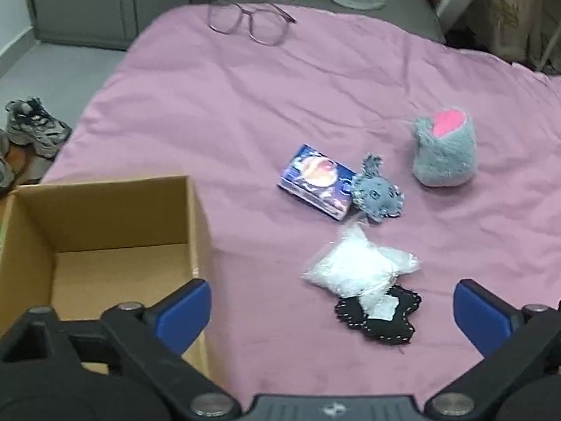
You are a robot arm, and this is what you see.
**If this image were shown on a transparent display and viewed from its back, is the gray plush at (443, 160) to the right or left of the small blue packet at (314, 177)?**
left

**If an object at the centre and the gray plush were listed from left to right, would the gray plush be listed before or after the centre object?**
after

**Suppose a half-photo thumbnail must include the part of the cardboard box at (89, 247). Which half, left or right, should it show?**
left

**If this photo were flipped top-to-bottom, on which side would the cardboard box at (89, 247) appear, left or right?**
left

